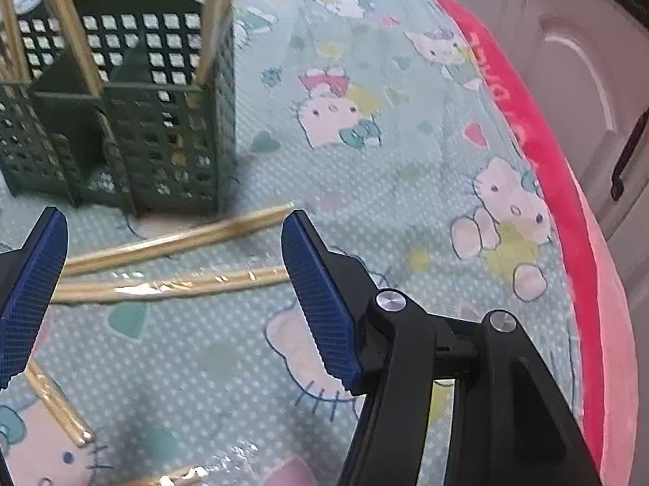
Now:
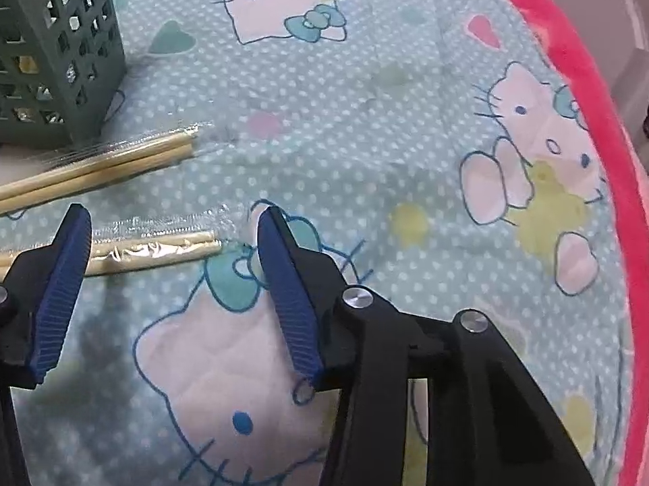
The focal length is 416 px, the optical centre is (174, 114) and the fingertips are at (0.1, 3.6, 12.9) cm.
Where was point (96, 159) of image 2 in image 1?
[231, 221]
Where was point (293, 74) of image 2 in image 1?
[347, 170]
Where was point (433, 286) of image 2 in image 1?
[433, 293]
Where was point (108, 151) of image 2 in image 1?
[236, 216]
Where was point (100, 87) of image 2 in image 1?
[226, 175]
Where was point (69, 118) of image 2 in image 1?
[217, 196]
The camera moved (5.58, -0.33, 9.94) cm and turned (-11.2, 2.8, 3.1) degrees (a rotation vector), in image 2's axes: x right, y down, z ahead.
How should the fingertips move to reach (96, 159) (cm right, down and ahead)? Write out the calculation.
In image 1: (231, 221)
Lens distortion: small
Corrected for the turn = (231, 221) rotated by (11.2, -2.8, -3.1) degrees = (212, 135)
Disparity in x = 212 − 96 = 116 px
Pixels from centre = 212 − 174 = 38 px
Depth = (focal length × move right − pixels from centre × move ahead) / disparity = (416 × 5.58 − 38 × 9.94) / 116 = (2321.28 − 377.72) / 116 = 1943.56 / 116 = 16.8 cm
Right of the camera = (x − centre x) × depth / focal length = (96 − 174) × 16.8 / 416 = -3.2 cm
Down from the camera = (y − centre y) × depth / focal length = (159 − 114) × 16.8 / 416 = 1.8 cm
Offset = (right, down, depth) − fingertips = (-3.2, 1.8, 16.8) − (0.1, 3.6, 12.9) = (-3.3, -1.8, 3.9) cm
Would closing now pinch that exact spot? no
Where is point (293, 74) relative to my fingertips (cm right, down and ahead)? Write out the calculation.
In image 1: (347, 170)
Lens distortion: too large to triangulate
Estimated depth ≈ 19.0 cm
Right of the camera ≈ 5.6 cm
Down from the camera ≈ -1.9 cm
Offset = (right, down, depth) − fingertips = (5.6, -1.9, 19.0) − (0.1, 3.6, 12.9) = (5.5, -5.5, 6.1) cm
Would closing now pinch that exact spot? no
